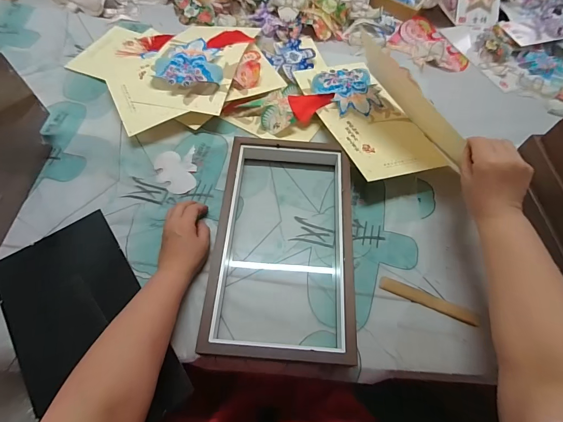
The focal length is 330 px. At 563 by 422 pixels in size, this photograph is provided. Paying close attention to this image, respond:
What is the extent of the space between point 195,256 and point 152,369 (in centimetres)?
15.4

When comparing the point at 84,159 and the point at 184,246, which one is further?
the point at 84,159

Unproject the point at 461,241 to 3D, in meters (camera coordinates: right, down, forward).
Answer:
(0.295, 0.051, 0.540)

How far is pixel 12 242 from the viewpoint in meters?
0.52

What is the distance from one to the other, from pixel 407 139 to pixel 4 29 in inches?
37.53

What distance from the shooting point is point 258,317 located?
47.3 cm

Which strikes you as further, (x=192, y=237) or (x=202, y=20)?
(x=202, y=20)

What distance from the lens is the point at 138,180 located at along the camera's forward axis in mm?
579

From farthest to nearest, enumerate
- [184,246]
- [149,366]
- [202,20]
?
[202,20] > [184,246] > [149,366]

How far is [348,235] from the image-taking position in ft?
1.60

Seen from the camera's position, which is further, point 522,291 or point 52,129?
point 52,129

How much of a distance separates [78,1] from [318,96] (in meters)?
0.67

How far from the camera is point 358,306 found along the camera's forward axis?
0.48 meters

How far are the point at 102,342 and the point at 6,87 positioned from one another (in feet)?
1.34

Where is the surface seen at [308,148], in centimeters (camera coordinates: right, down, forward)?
(4.7, -10.9, 57.5)

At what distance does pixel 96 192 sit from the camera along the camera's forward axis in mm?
555

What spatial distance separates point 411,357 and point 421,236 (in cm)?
18.9

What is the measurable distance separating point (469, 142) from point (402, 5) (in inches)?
22.84

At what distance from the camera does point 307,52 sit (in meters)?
0.73

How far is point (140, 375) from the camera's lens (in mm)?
339

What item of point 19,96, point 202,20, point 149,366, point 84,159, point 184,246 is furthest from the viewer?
point 202,20

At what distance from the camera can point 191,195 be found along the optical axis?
1.850 feet

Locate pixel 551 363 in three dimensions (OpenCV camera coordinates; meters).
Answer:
(0.269, 0.151, 0.327)
